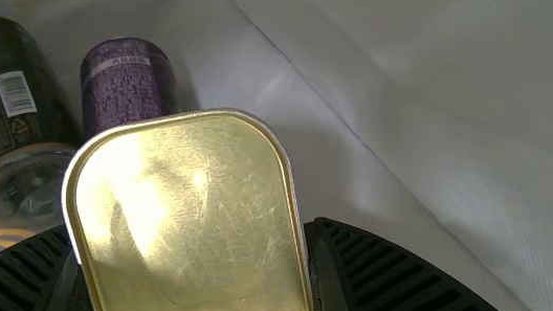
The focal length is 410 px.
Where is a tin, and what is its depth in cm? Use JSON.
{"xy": [195, 220], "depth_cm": 9.7}
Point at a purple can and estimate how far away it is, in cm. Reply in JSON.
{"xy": [128, 83], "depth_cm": 21.7}
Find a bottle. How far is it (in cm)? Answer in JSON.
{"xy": [2, 107], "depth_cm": 21.7}
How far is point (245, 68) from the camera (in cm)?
27.9
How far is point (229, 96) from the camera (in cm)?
26.9
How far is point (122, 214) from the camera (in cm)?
9.5
